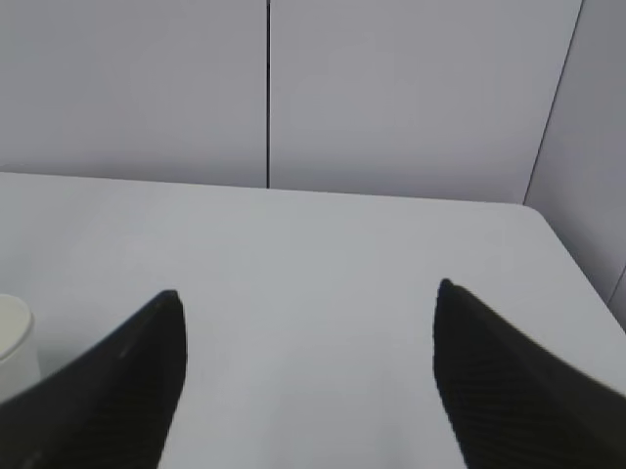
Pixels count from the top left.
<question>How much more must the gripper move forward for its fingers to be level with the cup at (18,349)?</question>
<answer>6 in.</answer>
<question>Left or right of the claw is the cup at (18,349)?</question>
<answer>Left.</answer>
